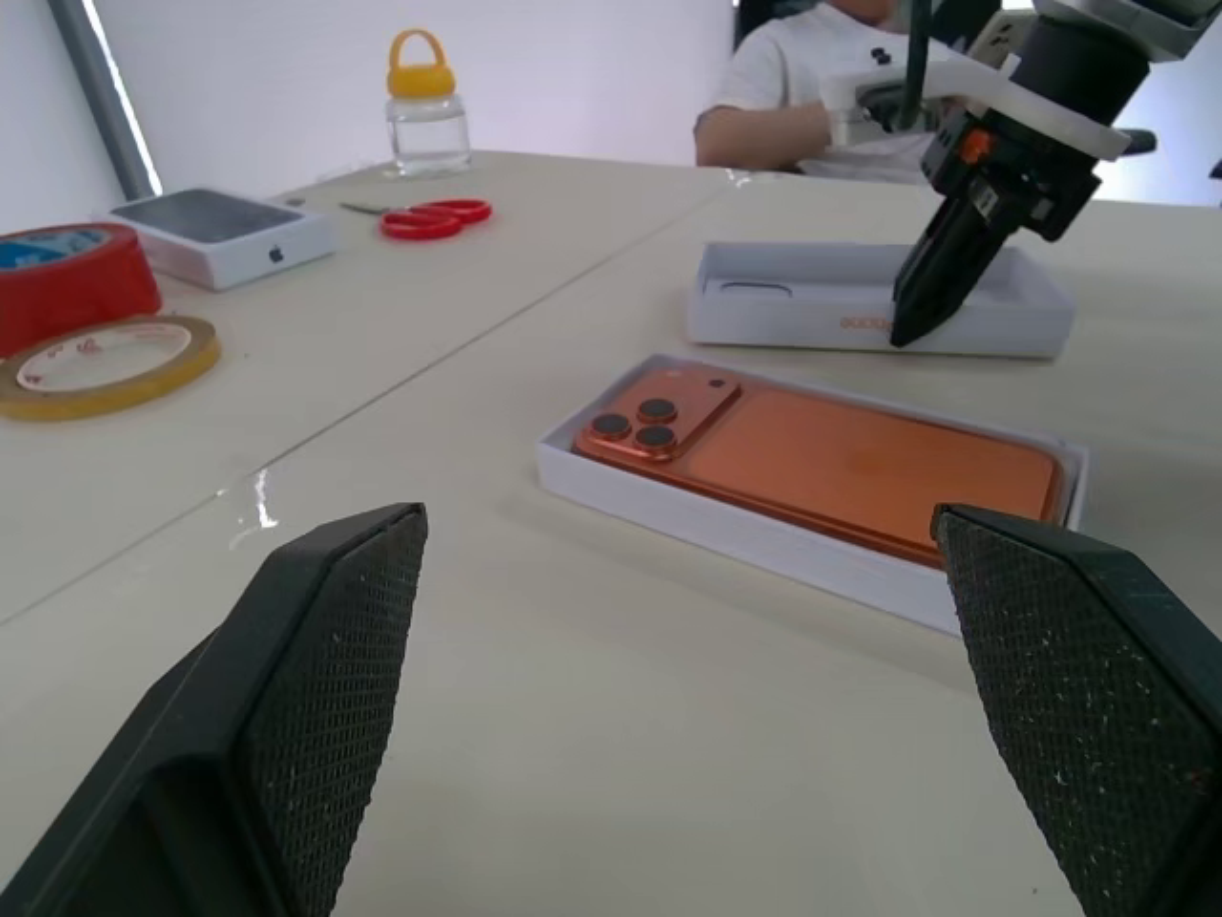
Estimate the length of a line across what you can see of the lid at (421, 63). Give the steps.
Actual size ~ 5.1 cm
Edges: (390, 63), (445, 63)
Size in pixels = 445 - 390 = 55 px
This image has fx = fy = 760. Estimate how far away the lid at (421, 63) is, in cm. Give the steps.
Depth = focal length * actual size / size in pixels = 760 * 5.1 / 55 = 70.5 cm
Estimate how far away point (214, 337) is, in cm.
40.0
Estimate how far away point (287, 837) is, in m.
0.062
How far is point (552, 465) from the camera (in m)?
0.271
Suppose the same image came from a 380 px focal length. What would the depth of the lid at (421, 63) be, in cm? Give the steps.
Depth = focal length * actual size / size in pixels = 380 * 5.1 / 55 = 35.2 cm
